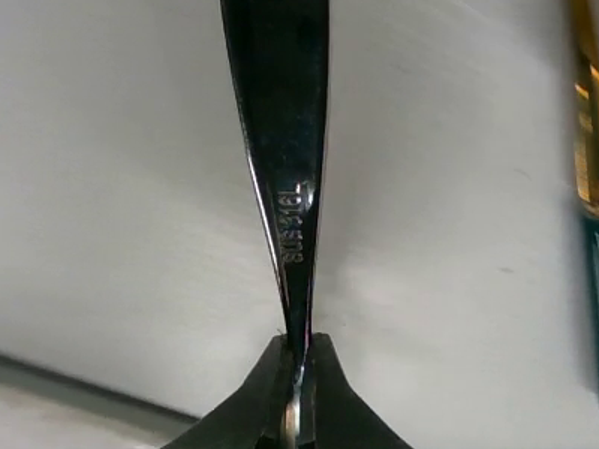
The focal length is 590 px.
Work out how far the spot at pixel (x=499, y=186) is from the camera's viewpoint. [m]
0.130 meters
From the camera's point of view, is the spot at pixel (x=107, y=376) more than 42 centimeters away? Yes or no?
no
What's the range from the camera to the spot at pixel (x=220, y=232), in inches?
6.1 inches
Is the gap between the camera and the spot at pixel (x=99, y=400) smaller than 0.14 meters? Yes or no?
no
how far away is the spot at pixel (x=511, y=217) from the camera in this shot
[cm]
13.6 centimeters
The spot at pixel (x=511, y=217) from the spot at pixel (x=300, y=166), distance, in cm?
5.9 centimeters
